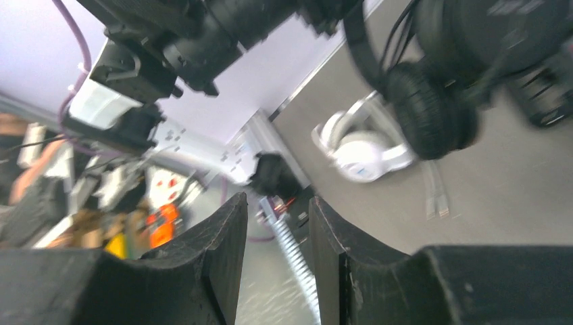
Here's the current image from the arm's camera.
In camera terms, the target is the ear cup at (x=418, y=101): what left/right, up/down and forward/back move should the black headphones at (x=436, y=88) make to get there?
left 0.008 metres, down 0.007 metres, forward 0.006 metres
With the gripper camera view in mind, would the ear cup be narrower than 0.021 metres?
no
